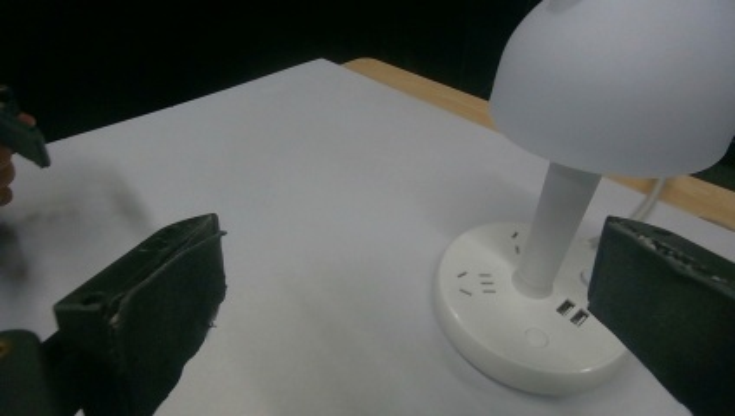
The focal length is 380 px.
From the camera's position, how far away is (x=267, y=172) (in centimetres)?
38.2

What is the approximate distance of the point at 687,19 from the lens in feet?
0.382

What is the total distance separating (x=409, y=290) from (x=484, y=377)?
0.074 meters

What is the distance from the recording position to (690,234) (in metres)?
0.307

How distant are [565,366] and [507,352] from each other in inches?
1.16

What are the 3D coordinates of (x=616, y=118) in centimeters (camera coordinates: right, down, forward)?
(8.3, -2.9, 12.4)

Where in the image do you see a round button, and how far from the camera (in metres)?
(534,337), 0.208 metres

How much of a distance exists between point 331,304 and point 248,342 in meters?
0.059

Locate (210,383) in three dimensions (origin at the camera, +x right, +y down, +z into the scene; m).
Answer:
(-0.092, 0.104, 0.221)

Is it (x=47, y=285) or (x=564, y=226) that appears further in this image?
(x=47, y=285)

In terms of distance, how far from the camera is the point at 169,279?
67 mm

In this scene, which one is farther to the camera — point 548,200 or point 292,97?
point 292,97

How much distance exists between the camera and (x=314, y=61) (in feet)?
2.019

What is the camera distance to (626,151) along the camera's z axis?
0.127 meters

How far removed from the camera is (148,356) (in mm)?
62

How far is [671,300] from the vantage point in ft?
0.222

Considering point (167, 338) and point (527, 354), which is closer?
point (167, 338)
